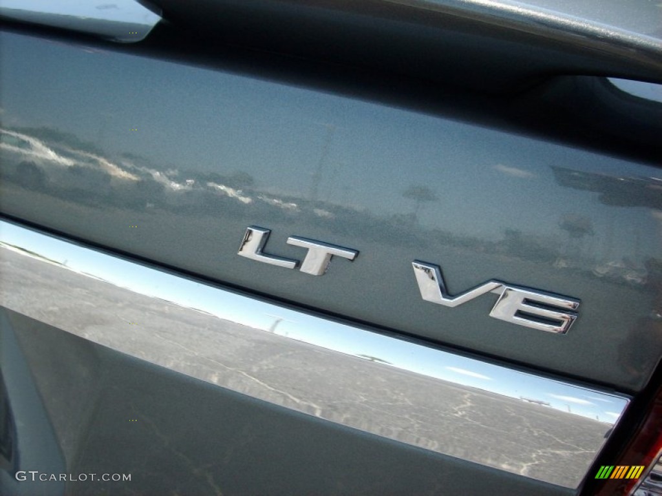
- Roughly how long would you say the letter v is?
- 4.7 cm
